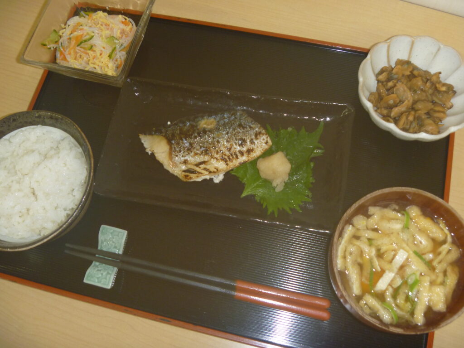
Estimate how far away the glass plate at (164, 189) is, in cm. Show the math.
Endpoints: (106, 134), (348, 168)
Real size ≈ 22.0 cm
Size in the image = sqrt((348 - 106)^2 + (168 - 134)^2) = 244 px
Focal length ≈ 470 px
Depth = focal length * real size / size in the image = 470 * 22.0 / 244 = 42.4 cm
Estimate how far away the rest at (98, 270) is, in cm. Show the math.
Endpoints: (116, 227), (97, 286)
Real size ≈ 5.3 cm
Size in the image = sqrt((116 - 97)^2 + (286 - 227)^2) = 62 px
Depth = focal length * real size / size in the image = 470 * 5.3 / 62 = 40.2 cm
